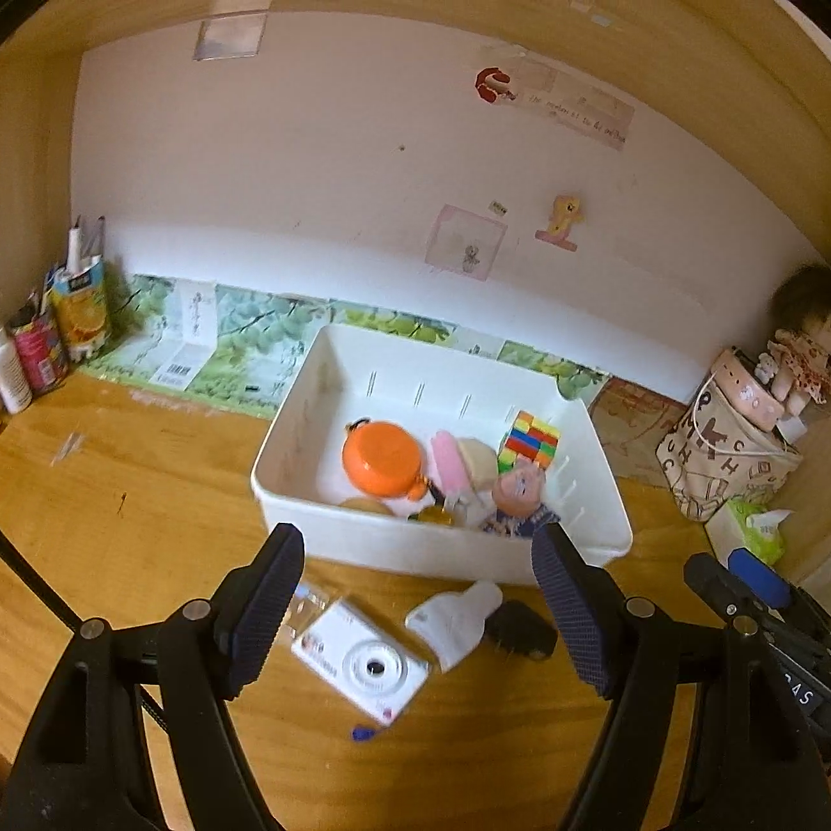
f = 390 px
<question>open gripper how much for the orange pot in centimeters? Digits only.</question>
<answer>8.0</answer>
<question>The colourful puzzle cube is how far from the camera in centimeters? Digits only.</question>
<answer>41.0</answer>
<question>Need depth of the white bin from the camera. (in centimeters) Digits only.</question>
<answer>28.4</answer>
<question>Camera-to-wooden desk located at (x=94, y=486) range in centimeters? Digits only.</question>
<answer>28.9</answer>
